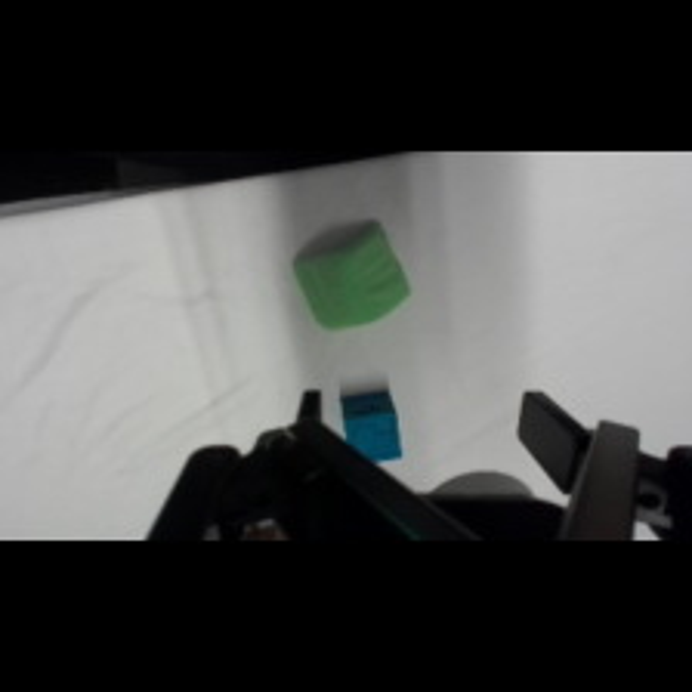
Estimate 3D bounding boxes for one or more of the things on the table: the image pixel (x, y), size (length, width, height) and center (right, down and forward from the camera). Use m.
1. green block: [362, 279], [0.101, 0.082, 0.044], [0.008, -0.064, 0.371] m
2. blue cube: [372, 424], [0.064, 0.056, 0.049], [0.028, 0.087, 0.411] m

